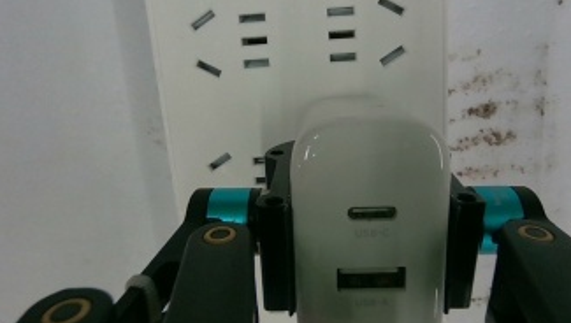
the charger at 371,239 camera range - 78 millimetres
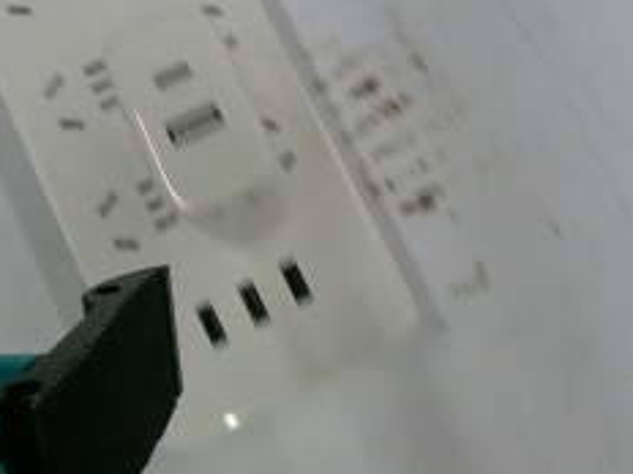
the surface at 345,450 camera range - 196 millimetres
